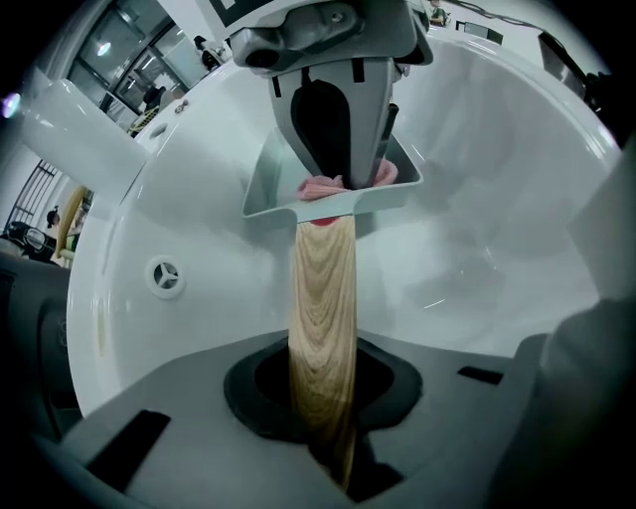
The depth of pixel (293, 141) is 4 inches.
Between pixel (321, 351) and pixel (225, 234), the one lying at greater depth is pixel (225, 234).
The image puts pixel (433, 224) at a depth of 6 inches.
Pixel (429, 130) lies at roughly 6 inches from the camera.
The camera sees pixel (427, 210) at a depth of 6 inches.
